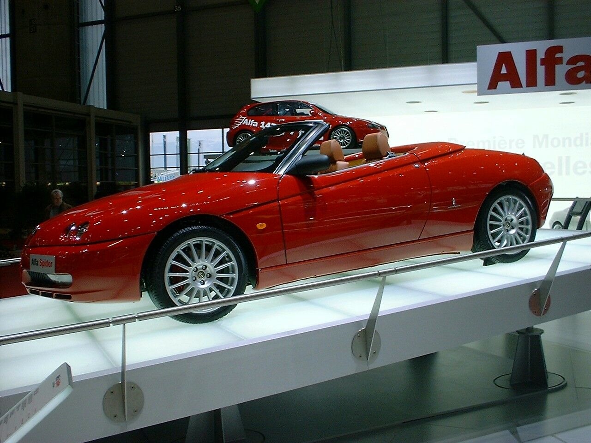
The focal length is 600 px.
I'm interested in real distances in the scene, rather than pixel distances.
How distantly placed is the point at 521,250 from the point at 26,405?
3.36 m

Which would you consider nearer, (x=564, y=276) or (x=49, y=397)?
(x=49, y=397)

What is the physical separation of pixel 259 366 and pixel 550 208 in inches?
311

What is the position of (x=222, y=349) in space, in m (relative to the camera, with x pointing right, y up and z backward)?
(-0.35, -0.62, -2.91)

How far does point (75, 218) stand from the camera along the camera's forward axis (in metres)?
3.17

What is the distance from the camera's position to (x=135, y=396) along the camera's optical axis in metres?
2.74

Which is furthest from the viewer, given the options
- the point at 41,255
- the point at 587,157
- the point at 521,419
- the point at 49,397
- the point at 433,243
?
the point at 587,157

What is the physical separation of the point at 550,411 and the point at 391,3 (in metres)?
11.3

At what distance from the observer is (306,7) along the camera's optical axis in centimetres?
1478

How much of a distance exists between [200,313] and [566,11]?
500 inches

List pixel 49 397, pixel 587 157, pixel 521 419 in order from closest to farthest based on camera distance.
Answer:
pixel 49 397
pixel 521 419
pixel 587 157

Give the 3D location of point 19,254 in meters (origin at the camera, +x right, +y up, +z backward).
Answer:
(-3.23, -0.39, -7.06)

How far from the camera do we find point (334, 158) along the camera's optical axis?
13.7 feet

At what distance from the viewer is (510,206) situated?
172 inches

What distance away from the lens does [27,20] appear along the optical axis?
51.0ft

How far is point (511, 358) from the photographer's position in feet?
22.1

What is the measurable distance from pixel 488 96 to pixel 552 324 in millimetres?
3161

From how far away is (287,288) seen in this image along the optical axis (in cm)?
302

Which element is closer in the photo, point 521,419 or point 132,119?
point 521,419

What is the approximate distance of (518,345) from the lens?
5.89 metres

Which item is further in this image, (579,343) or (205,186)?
(579,343)

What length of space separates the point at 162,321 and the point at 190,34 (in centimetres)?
1366

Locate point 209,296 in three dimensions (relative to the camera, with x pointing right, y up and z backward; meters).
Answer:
(-0.46, -0.40, -3.24)
